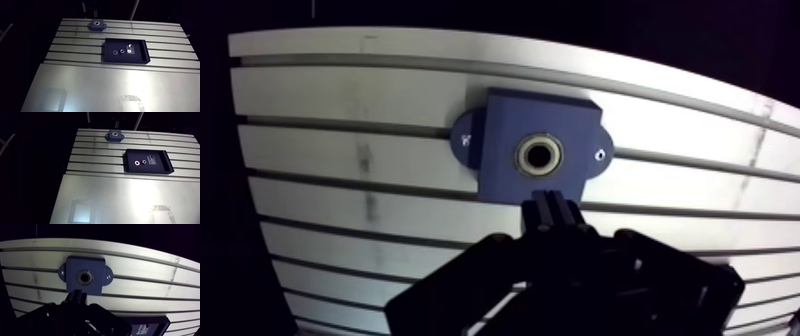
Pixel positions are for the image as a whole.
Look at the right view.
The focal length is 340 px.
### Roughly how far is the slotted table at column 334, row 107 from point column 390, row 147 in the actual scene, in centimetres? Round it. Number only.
5

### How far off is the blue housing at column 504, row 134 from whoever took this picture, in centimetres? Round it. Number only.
22

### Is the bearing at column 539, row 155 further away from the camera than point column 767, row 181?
Nope.

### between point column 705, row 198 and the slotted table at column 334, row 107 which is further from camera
point column 705, row 198

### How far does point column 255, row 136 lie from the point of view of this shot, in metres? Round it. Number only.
0.24

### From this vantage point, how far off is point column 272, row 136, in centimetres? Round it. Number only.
24

